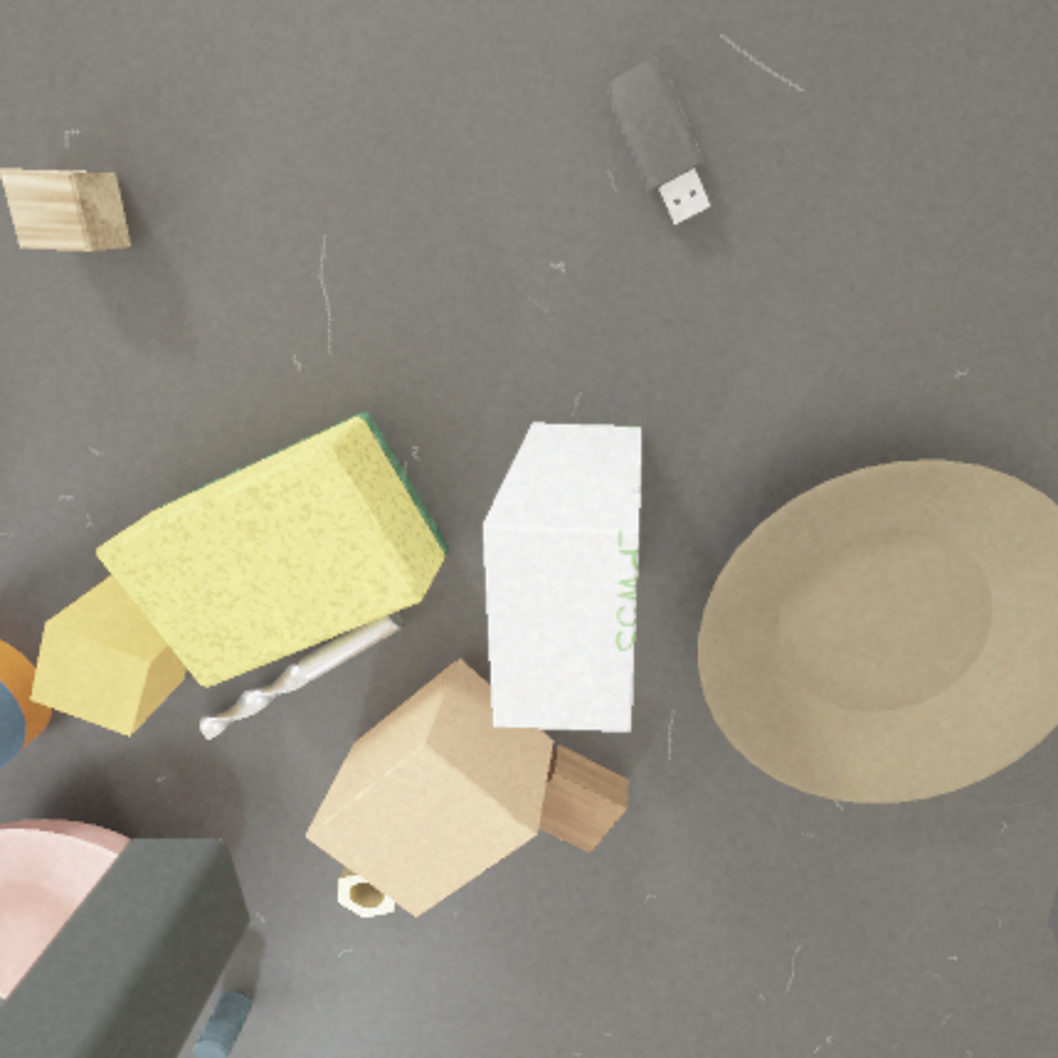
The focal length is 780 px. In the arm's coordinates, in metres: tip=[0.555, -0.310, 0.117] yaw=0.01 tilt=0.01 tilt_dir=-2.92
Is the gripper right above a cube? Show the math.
Cube: at (65, 210)
Spot straight below the gripper: (647, 408)
Error right in the picture ~ -0.170 m
Error up in the picture ~ 0.066 m
Picture right, in the arm's axes = (cos(yaw), sin(yaw)) = (cos(0.01), sin(0.01)) = (1.000, 0.010)
Picture up, in the arm's axes = (-sin(yaw), cos(yaw)) = (-0.010, 1.000)
Move = error right * picture right + error up * picture up = -0.170 * (1.000, 0.010) + 0.066 * (-0.010, 1.000) = (-0.171, 0.064) m
Goal = tip + move = (0.555, -0.310) + (-0.171, 0.064) = (0.384, -0.246) m
Length of the move = sqrt((-0.171)**2 + 0.064**2) = 0.183 m
Lined up (within 0.02 m)? 0.183 >= 0.02, so no
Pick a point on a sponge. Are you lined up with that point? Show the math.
Sponge: at (282, 553)
Spot straight below the gripper: (647, 408)
Error right in the picture ~ -0.118 m
Error up in the picture ~ -0.037 m
Picture right, in the arm's axes = (cos(yaw), sin(yaw)) = (cos(0.01), sin(0.01)) = (1.000, 0.010)
Picture up, in the arm's axes = (-sin(yaw), cos(yaw)) = (-0.010, 1.000)
Move = error right * picture right + error up * picture up = -0.118 * (1.000, 0.010) + (-0.037) * (-0.010, 1.000) = (-0.118, -0.038) m
Goal = tip + move = (0.555, -0.310) + (-0.118, -0.038) = (0.437, -0.348) m
Length of the move = sqrt((-0.118)**2 + (-0.038)**2) = 0.124 m
Lined up (within 0.02 m)? 0.124 >= 0.02, so no
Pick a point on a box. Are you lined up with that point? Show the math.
Box: at (565, 580)
Spot straight below the gripper: (647, 408)
Error right in the picture ~ -0.020 m
Error up in the picture ~ -0.021 m
Picture right, in the arm's axes = (cos(yaw), sin(yaw)) = (cos(0.01), sin(0.01)) = (1.000, 0.010)
Picture up, in the arm's axes = (-sin(yaw), cos(yaw)) = (-0.010, 1.000)
Move = error right * picture right + error up * picture up = -0.020 * (1.000, 0.010) + (-0.021) * (-0.010, 1.000) = (-0.020, -0.021) m
Goal = tip + move = (0.555, -0.310) + (-0.020, -0.021) = (0.535, -0.331) m
Length of the move = sqrt((-0.020)**2 + (-0.021)**2) = 0.029 m
Lined up (within 0.02 m)? 0.029 >= 0.02, so no
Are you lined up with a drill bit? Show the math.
Drill bit: at (304, 672)
Spot straight below the gripper: (647, 408)
Error right in the picture ~ -0.136 m
Error up in the picture ~ -0.104 m
Picture right, in the arm's axes = (cos(yaw), sin(yaw)) = (cos(0.01), sin(0.01)) = (1.000, 0.010)
Picture up, in the arm's axes = (-sin(yaw), cos(yaw)) = (-0.010, 1.000)
Move = error right * picture right + error up * picture up = -0.136 * (1.000, 0.010) + (-0.104) * (-0.010, 1.000) = (-0.135, -0.105) m
Goal = tip + move = (0.555, -0.310) + (-0.135, -0.105) = (0.420, -0.415) m
Length of the move = sqrt((-0.135)**2 + (-0.105)**2) = 0.171 m
Lined up (within 0.02 m)? 0.171 >= 0.02, so no
